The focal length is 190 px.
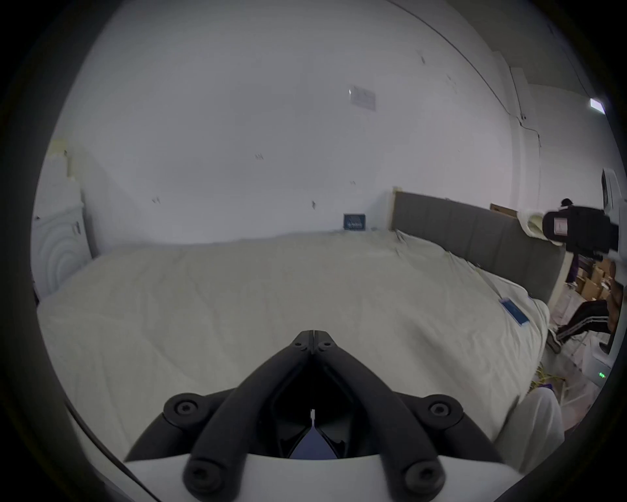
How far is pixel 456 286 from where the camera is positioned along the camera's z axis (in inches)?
21.72

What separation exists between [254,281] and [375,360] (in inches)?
16.53

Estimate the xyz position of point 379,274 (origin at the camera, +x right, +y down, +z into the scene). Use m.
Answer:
(0.239, 0.083, 0.646)

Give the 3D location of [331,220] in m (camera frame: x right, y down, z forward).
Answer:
(0.119, -0.206, 1.221)

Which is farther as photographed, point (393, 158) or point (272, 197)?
point (393, 158)

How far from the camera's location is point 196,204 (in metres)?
0.901

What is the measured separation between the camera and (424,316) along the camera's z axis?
0.432m

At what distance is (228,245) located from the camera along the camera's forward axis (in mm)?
884

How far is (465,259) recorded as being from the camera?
0.710m

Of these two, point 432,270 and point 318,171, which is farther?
point 318,171

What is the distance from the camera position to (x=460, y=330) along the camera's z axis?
0.364 meters

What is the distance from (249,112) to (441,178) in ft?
5.703

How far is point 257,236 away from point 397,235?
87.0cm

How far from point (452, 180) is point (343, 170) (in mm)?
1350

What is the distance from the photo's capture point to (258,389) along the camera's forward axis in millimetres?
56

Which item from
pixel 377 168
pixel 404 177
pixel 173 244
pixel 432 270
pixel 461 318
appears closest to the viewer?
pixel 461 318

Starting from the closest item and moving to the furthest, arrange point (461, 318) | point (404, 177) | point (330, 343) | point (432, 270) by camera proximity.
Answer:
point (330, 343) < point (461, 318) < point (432, 270) < point (404, 177)

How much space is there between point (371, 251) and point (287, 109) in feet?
3.077

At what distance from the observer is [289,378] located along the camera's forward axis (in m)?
0.067

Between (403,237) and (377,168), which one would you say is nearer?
(403,237)

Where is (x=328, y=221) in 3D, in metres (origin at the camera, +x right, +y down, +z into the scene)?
(0.095, -0.203, 1.214)

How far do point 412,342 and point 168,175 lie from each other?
130.5 cm

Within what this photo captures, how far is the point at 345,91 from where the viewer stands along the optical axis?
0.921 m
